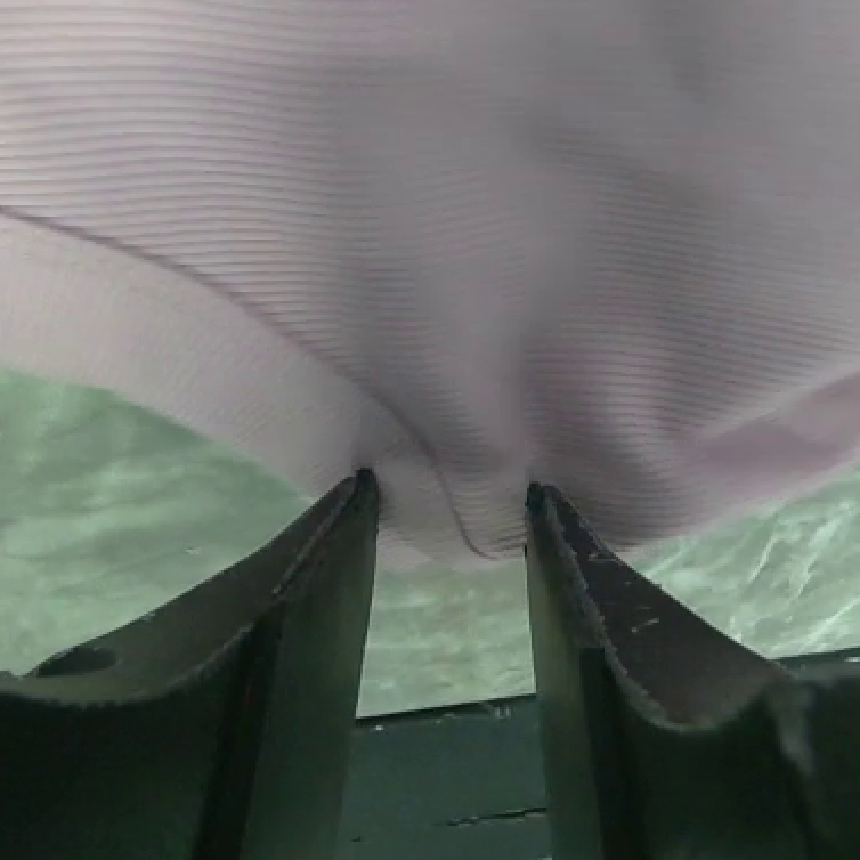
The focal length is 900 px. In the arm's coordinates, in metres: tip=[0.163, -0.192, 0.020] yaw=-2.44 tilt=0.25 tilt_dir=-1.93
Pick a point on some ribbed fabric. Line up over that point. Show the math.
Ribbed fabric: pixel (658, 181)
Spot straight below the gripper: (439, 457)
Offset right in the image ≈ 0.033 m
Offset up in the image ≈ 0.050 m
Image right, in the arm's axes = (cos(yaw), sin(yaw)) = (cos(-2.44), sin(-2.44)) = (-0.764, -0.645)
Image up, in the arm's axes = (-sin(yaw), cos(yaw)) = (0.645, -0.764)
Move = offset right × image right + offset up × image up = 0.033 × (-0.764, -0.645) + 0.050 × (0.645, -0.764) = (0.007, -0.059) m
Target = tip + move = (0.163, -0.192) + (0.007, -0.059) = (0.170, -0.251) m
Distance to move = √(0.007² + (-0.059)²) = 0.059 m
Lined up before the move (within 0.02 m)? 0.059 ≥ 0.02, so no
